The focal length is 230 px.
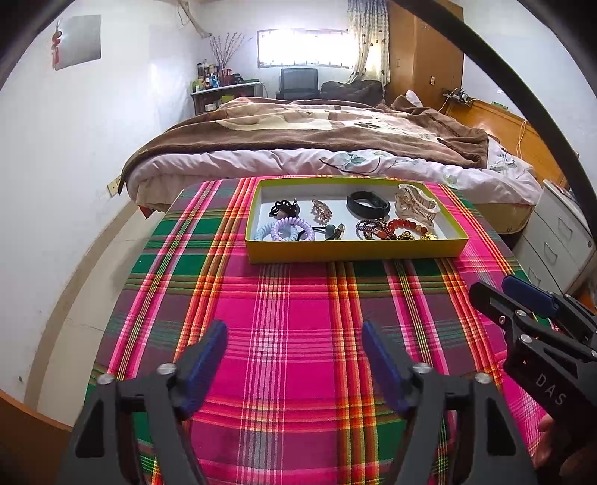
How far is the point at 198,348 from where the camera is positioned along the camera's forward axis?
0.277 feet

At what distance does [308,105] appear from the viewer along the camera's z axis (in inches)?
58.66

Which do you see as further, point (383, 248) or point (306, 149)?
point (306, 149)

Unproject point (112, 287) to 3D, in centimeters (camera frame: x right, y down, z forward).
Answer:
(-90.0, 13.1, 85.5)

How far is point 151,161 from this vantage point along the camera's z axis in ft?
1.982

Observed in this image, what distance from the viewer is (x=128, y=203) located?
4.118ft

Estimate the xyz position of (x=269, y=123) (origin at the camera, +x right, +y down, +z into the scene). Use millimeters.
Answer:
(-120, -618, 892)

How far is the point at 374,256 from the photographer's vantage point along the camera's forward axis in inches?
9.96

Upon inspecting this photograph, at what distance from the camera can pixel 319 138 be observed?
76.1 cm

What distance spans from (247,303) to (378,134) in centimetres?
99.3

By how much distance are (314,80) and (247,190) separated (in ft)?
8.431

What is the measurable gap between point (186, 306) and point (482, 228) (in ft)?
1.566

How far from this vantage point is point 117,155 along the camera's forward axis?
3.481ft

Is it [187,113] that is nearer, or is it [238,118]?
[238,118]

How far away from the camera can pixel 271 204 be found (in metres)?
0.345

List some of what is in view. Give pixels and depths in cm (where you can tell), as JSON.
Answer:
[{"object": "brooch", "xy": [322, 210], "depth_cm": 32.0}, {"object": "black band", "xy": [368, 204]}, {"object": "plaid tablecloth", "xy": [299, 317], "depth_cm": 20.9}, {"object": "brown blanket", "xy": [317, 130], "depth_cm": 84.8}, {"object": "yellow-green tray", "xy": [355, 253], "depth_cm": 24.7}]

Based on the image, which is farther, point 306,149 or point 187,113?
point 187,113

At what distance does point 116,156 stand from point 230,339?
1623 millimetres
